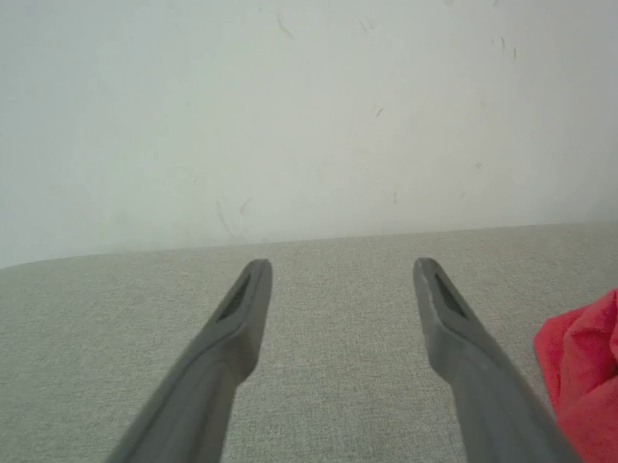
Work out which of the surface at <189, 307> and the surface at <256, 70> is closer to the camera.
The surface at <189, 307>
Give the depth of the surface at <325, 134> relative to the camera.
50.8cm
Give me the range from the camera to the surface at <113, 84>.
48.4cm
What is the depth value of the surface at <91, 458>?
21.4cm
